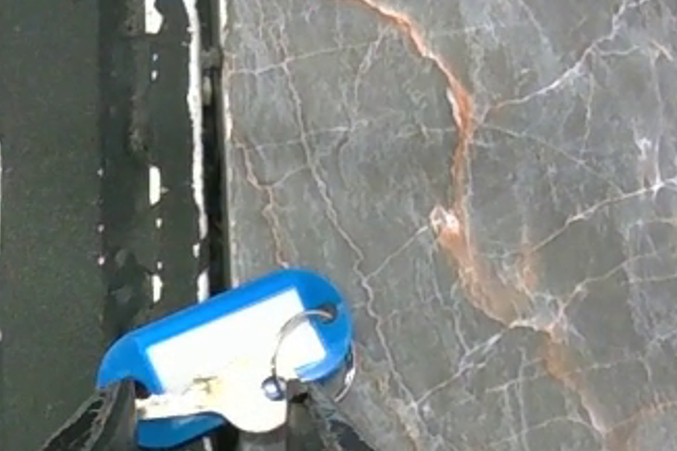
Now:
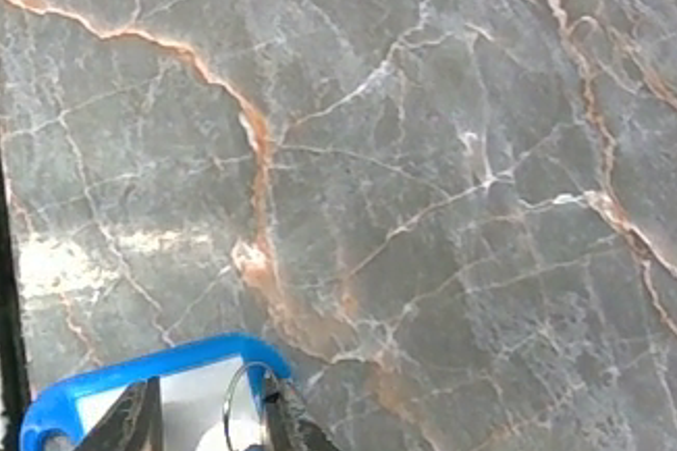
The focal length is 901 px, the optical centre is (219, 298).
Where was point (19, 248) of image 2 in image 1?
[236, 180]
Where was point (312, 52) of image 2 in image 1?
[516, 44]
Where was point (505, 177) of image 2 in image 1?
[671, 184]
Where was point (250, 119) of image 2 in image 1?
[456, 95]
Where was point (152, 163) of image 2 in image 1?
[365, 121]
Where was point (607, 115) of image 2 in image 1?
out of view
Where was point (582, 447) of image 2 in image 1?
out of view
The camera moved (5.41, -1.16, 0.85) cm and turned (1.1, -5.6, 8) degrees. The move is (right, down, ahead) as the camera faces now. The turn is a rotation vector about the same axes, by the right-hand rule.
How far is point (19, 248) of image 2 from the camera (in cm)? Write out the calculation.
Match in image 1: (236, 180)
Lens distortion: small
With the camera's turn undone = (236, 180) rotated by (-1.1, 5.6, -8) degrees = (309, 190)
Disparity in x = 309 - 19 = 290 px
Pixels from centre = 309 - 219 = 90 px
Depth = (focal length * move right - pixels from centre * move ahead) / disparity = (901 * 5.41 - 90 * 0.85) / 290 = (4874.41 - 76.5) / 290 = 4797.91 / 290 = 16.5 cm
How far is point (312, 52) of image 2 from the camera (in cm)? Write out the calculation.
Match in image 1: (516, 44)
Lens distortion: small
With the camera's turn undone = (516, 44) rotated by (-1.1, 5.6, -8) degrees = (576, 8)
Disparity in x = 576 - 312 = 264 px
Pixels from centre = 576 - 219 = 357 px
Depth = (focal length * move right - pixels from centre * move ahead) / disparity = (901 * 5.41 - 357 * 0.85) / 264 = (4874.41 - 303.45) / 264 = 4570.96 / 264 = 17.3 cm
